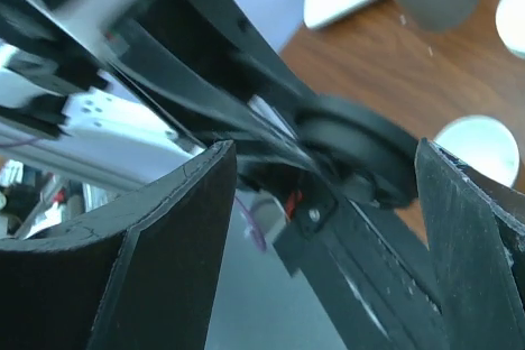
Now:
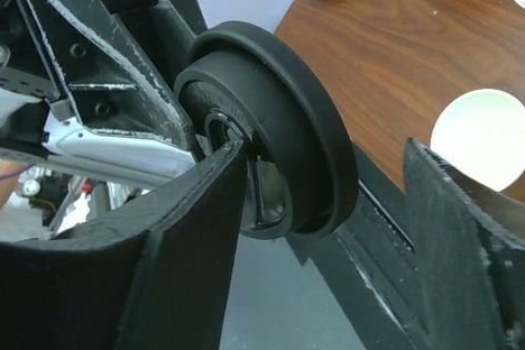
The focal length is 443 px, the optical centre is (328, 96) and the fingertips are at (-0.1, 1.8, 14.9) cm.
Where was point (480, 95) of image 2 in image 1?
[474, 123]
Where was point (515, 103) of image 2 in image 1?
[504, 132]
